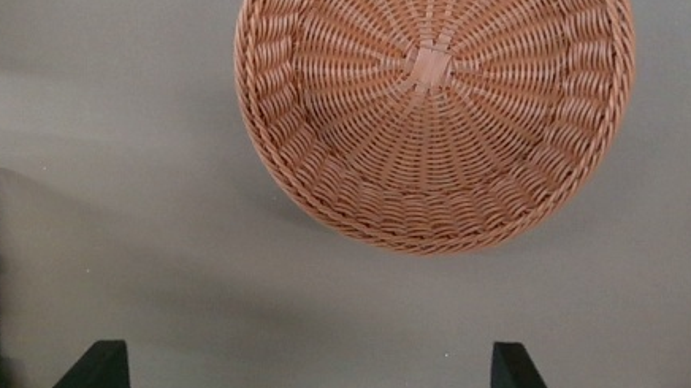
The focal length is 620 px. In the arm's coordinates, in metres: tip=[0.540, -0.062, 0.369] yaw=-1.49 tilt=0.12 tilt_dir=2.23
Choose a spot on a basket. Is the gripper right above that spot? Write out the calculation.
Basket: pixel (435, 51)
Where the gripper would land: (386, 119)
Error right in the picture ≈ 0.040 m
Error up in the picture ≈ 0.056 m
Picture right, in the arm's axes = (cos(yaw), sin(yaw)) = (cos(-1.49), sin(-1.49)) = (0.081, -0.997)
Picture up, in the arm's axes = (-sin(yaw), cos(yaw)) = (0.997, 0.081)
Move = error right · picture right + error up · picture up = 0.040 · (0.081, -0.997) + 0.056 · (0.997, 0.081) = (0.059, -0.035) m
Target = tip + move = (0.540, -0.062) + (0.059, -0.035) = (0.599, -0.097) m
Distance to move = √(0.059² + (-0.035)²) = 0.069 m
Lined up (within 0.02 m)? 0.069 ≥ 0.02, so no
